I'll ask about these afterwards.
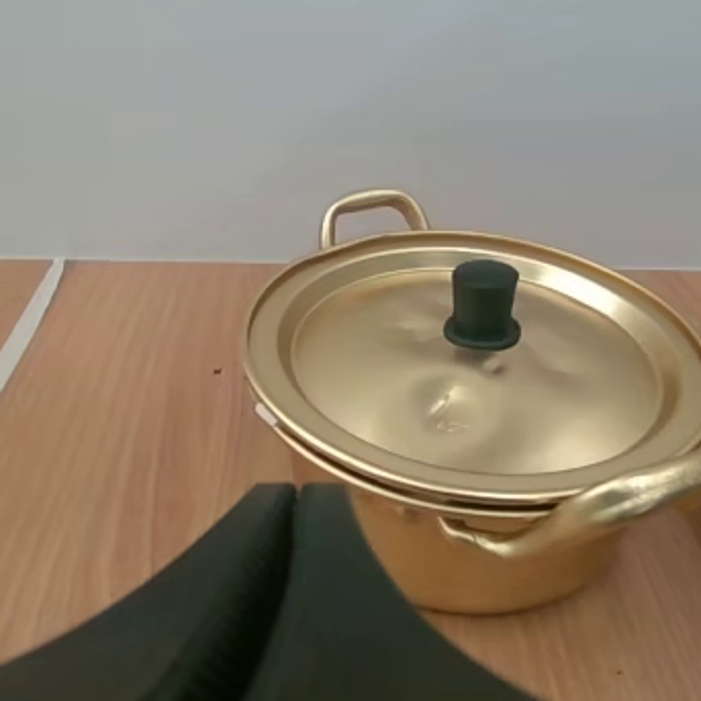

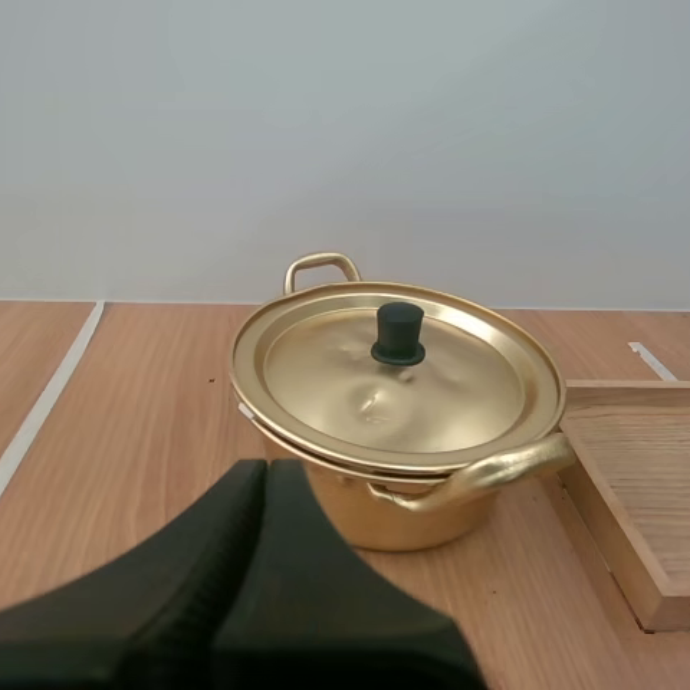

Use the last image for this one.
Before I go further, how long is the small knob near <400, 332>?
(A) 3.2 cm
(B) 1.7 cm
(A)

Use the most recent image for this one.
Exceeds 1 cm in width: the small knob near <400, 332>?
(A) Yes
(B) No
(A)

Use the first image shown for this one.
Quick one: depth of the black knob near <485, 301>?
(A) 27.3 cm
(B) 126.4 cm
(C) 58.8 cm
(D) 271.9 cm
(A)

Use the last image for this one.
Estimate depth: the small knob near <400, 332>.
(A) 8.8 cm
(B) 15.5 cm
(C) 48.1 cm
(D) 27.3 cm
(D)

